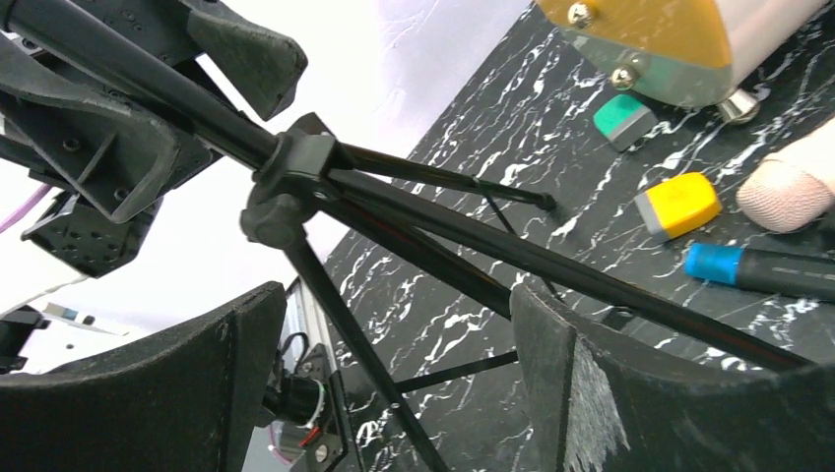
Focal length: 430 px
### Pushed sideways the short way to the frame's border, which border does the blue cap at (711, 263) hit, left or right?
right

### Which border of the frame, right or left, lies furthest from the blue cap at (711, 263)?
left

